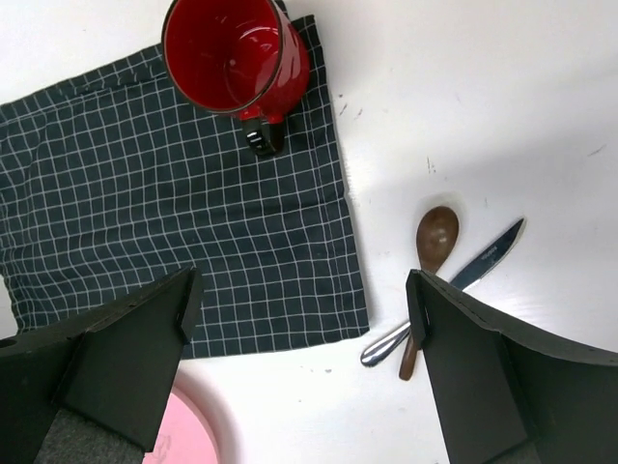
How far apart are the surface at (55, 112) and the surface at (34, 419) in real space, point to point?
40.8 centimeters.
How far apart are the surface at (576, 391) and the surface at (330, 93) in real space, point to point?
30.0 centimeters.
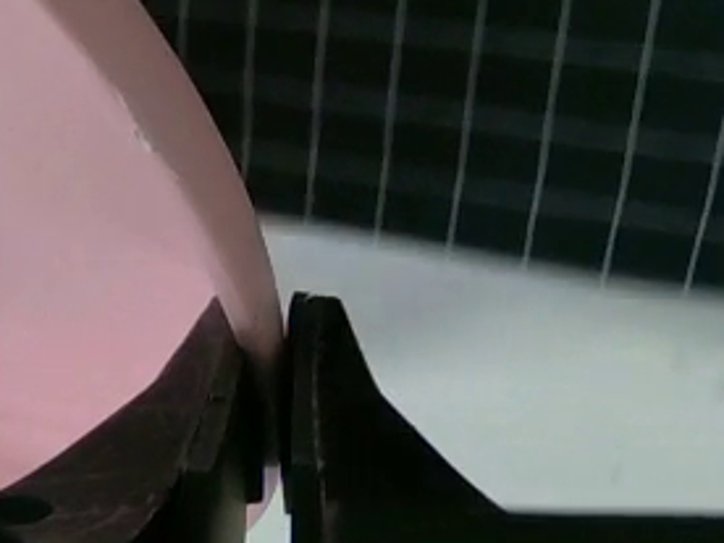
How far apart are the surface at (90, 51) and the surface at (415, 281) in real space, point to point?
16.5 centimeters.
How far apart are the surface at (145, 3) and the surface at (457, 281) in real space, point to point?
10.0 centimeters.
